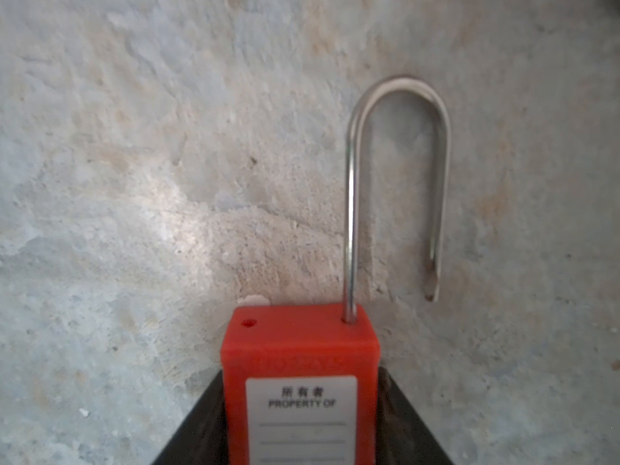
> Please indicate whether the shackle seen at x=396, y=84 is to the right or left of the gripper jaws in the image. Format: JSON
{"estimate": "right"}
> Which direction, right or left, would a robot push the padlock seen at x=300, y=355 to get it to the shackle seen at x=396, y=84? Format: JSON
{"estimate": "right"}
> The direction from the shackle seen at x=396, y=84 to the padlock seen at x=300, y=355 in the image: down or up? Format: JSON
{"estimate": "down"}
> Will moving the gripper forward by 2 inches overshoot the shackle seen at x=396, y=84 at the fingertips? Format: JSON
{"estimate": true}
